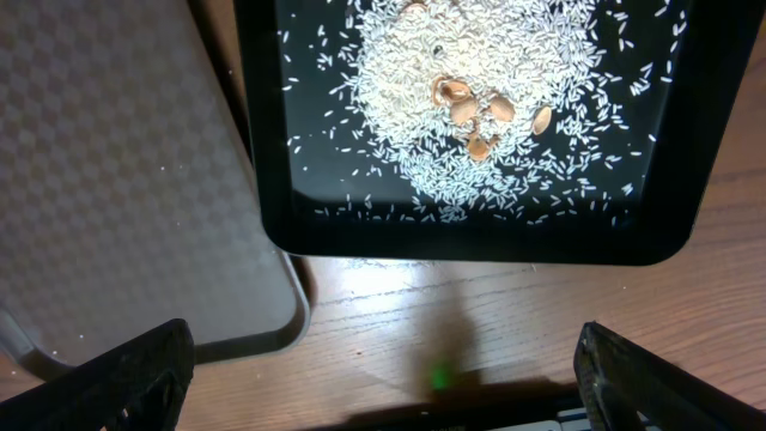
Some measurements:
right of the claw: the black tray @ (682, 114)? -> Yep.
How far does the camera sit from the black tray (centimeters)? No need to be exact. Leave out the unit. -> 24
